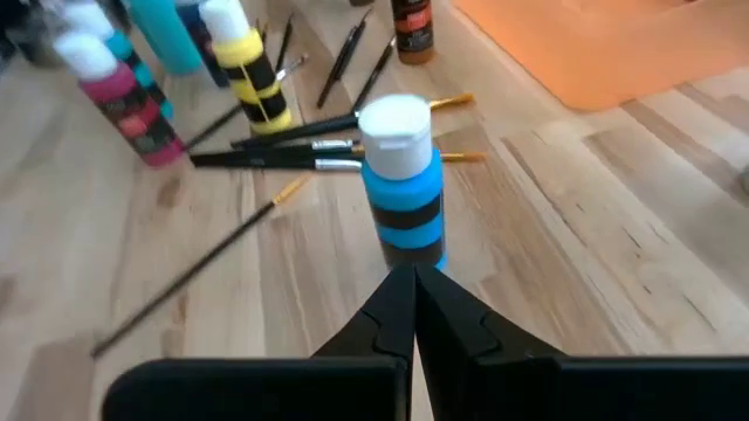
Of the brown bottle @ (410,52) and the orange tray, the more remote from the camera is the brown bottle.
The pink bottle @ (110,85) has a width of 3 centimetres.
